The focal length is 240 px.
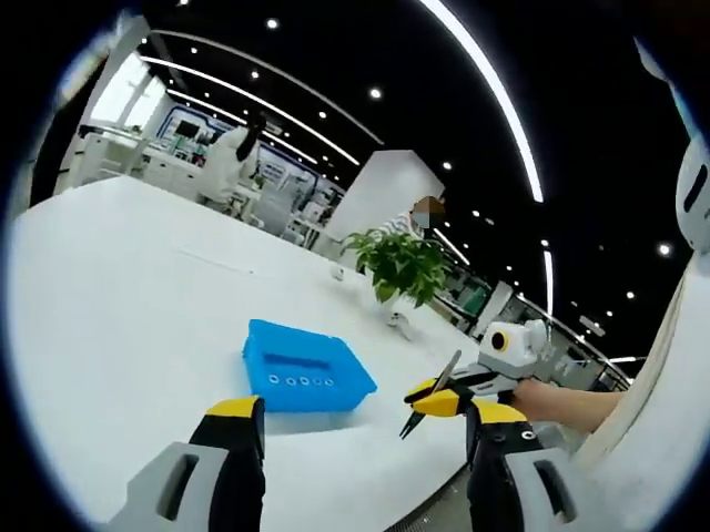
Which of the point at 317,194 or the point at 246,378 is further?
the point at 317,194

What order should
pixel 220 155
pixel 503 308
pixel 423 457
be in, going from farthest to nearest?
pixel 503 308 → pixel 220 155 → pixel 423 457

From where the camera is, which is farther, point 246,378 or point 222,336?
point 222,336

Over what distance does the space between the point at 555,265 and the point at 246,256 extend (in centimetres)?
462.6

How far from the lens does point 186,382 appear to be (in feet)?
0.592

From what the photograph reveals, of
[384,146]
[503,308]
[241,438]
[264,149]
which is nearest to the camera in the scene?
[241,438]

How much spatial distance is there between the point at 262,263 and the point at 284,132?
492.0cm

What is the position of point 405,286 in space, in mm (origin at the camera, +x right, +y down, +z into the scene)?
(119, -7, 765)

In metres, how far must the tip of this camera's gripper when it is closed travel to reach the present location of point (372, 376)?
0.345

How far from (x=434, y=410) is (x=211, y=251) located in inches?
23.53

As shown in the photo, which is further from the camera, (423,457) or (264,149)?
(264,149)

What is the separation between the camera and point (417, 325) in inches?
42.29

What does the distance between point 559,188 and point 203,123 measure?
6411 mm

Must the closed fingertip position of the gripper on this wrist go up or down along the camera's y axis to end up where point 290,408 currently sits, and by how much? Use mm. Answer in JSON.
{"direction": "down", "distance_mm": 82}

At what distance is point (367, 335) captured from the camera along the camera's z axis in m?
0.628

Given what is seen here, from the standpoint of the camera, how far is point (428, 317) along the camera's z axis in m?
1.461

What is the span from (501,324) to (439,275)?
0.574 meters

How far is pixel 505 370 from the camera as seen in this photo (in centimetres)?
24.5

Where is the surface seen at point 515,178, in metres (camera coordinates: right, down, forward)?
(1.847, -1.390, 2.303)

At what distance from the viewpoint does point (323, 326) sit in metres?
0.526

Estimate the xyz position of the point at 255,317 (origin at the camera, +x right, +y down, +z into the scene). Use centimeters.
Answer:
(-20.6, 5.2, 38.8)

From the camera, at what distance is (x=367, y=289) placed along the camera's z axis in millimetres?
1162

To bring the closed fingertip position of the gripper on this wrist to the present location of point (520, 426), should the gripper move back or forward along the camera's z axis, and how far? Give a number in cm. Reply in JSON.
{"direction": "back", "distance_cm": 4.6}

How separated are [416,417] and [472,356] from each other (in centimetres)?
103.9

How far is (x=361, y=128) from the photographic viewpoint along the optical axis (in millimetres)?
3179

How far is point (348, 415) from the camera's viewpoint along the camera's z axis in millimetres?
301

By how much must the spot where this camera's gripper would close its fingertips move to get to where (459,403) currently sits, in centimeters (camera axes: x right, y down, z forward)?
(9.3, 6.4, 9.9)
